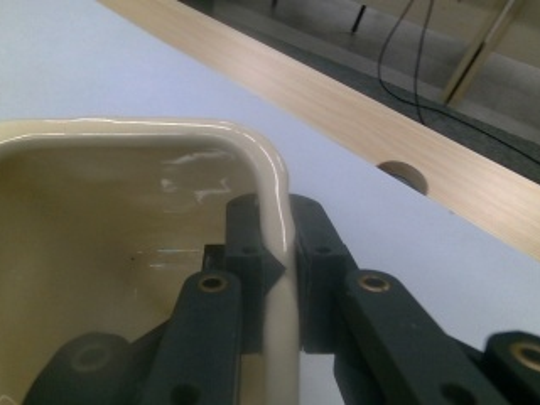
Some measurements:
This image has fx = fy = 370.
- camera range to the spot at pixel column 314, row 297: 8 centimetres.
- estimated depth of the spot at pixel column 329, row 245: 8 centimetres.
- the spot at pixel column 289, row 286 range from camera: 8 centimetres.
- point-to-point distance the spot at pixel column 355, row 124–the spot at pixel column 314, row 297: 33 centimetres.
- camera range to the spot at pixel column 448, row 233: 29 centimetres.
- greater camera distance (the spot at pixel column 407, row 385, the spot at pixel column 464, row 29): The spot at pixel column 464, row 29.
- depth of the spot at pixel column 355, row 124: 38 centimetres.
